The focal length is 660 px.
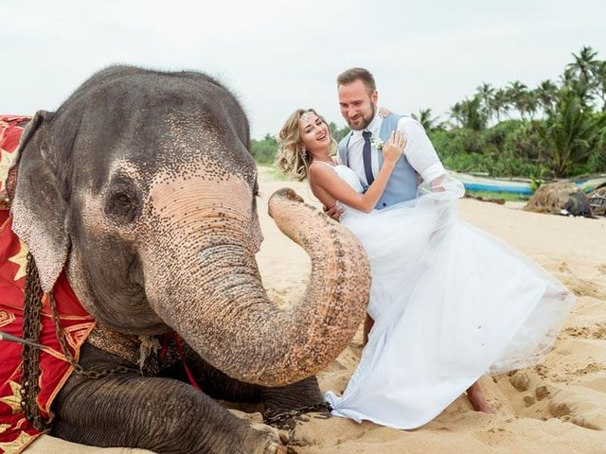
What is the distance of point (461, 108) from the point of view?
58480 millimetres

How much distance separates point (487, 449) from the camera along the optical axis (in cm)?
279

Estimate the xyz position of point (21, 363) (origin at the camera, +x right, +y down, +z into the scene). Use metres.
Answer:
(-1.34, 0.65, 3.14)

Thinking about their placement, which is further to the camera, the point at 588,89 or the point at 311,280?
the point at 588,89

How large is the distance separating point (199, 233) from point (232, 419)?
40.2 inches

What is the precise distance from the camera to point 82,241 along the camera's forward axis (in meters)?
2.77

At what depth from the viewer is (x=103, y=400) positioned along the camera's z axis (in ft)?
9.78

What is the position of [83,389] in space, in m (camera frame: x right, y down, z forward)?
(-1.02, 0.76, 3.08)

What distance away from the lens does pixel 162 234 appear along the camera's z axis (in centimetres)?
236

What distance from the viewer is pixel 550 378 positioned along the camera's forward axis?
394 centimetres

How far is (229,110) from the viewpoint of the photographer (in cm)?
302

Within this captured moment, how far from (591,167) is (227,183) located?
3461 centimetres

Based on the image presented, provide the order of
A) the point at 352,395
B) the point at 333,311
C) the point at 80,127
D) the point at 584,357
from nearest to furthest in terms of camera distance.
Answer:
the point at 333,311, the point at 80,127, the point at 352,395, the point at 584,357

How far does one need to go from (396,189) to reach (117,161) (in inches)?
74.7

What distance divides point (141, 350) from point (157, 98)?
1275mm

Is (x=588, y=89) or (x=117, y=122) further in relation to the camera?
(x=588, y=89)

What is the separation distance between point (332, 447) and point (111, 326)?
1.15 m

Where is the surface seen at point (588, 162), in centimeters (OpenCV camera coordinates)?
(1492, -339, 3451)

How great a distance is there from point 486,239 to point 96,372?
7.50 ft

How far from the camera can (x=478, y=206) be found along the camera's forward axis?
1742 cm

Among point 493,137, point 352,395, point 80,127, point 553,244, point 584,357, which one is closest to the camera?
point 80,127

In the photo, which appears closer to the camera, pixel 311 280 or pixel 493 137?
pixel 311 280

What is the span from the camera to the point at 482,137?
48.2m
